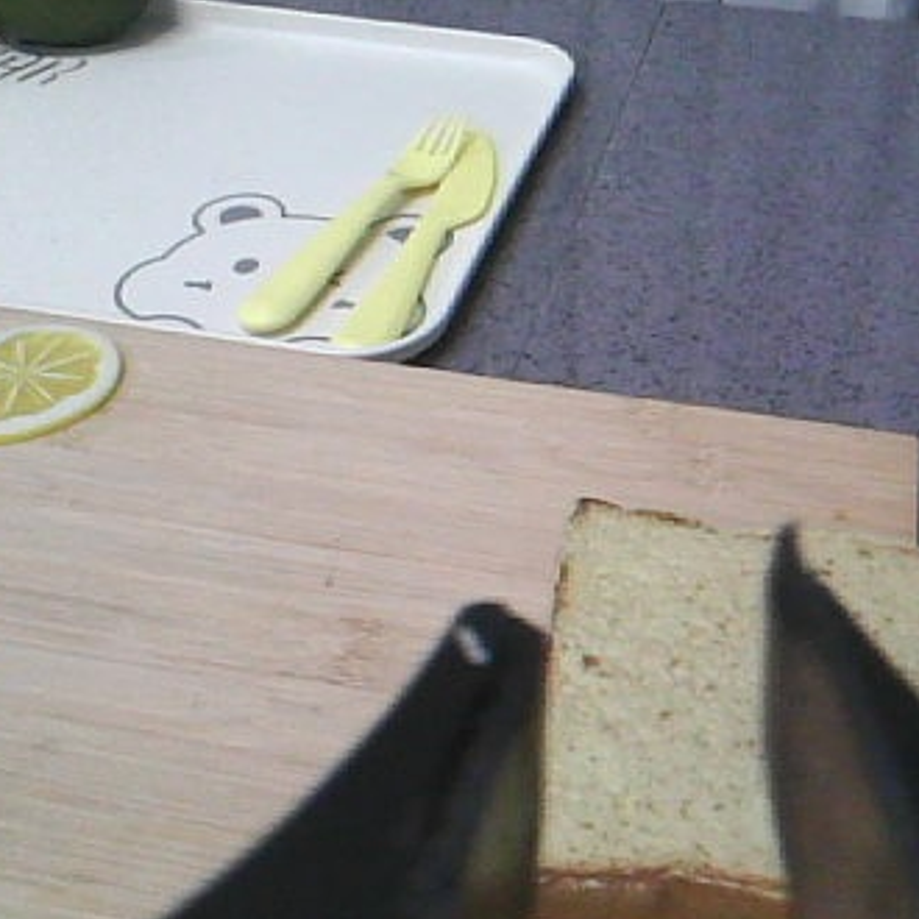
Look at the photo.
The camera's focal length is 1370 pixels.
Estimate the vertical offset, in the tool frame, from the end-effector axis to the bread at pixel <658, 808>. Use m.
Down: 0.13 m.
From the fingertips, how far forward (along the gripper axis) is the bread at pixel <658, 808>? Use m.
0.15 m.
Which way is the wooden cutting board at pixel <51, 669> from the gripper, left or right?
Left.
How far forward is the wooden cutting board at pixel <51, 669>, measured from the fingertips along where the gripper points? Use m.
0.20 m.
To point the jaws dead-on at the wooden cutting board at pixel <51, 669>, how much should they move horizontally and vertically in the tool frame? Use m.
Left: 0.15 m / down: 0.13 m.
